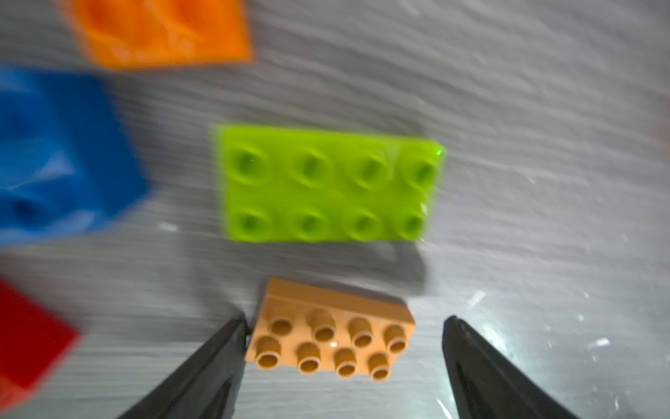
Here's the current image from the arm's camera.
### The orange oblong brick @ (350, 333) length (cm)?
6.3

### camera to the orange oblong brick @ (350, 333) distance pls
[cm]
9.4

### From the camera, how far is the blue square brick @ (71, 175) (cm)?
4.7

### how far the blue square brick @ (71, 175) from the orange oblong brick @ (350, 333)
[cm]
9.3

